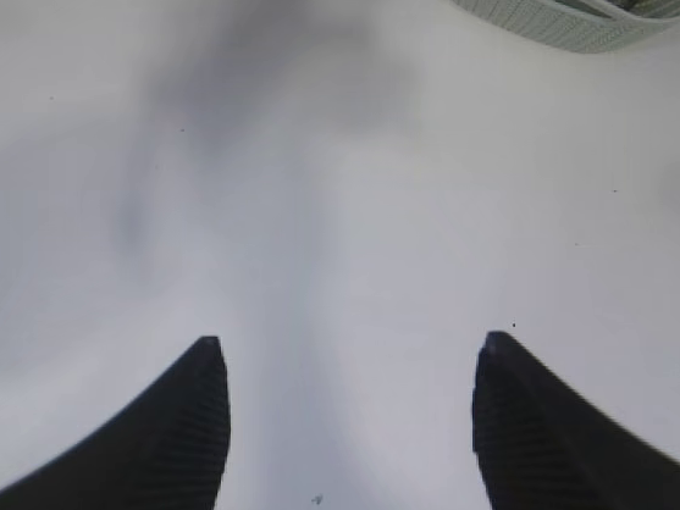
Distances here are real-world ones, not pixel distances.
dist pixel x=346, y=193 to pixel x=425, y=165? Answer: approximately 2.1 in
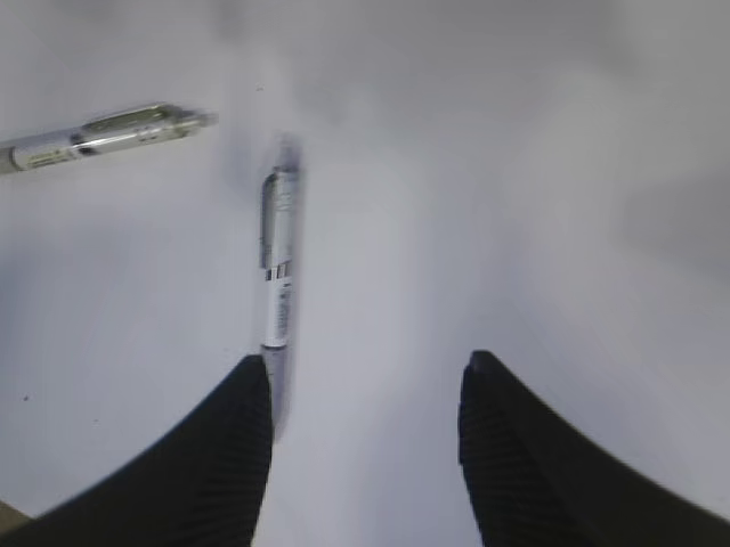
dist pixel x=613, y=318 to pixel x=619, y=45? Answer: approximately 4.4 in
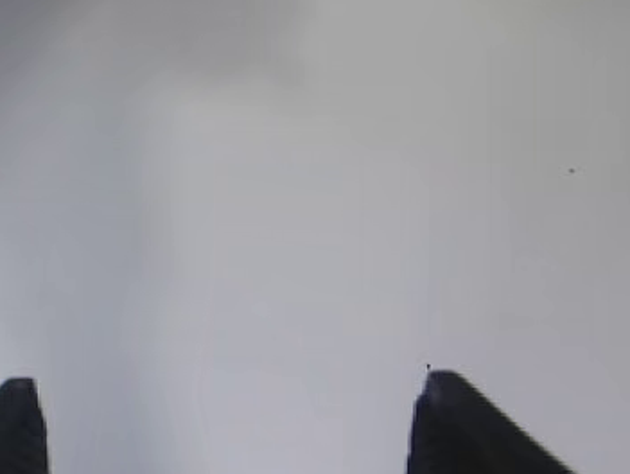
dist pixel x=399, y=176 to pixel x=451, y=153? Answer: approximately 1.0 in
